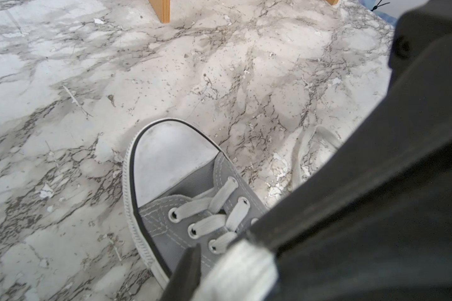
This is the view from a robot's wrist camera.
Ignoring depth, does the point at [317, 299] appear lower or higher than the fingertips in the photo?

lower

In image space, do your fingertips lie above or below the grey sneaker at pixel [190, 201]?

below

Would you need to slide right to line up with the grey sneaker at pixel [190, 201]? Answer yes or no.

no

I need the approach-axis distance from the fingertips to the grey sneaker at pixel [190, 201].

about 0.045 metres

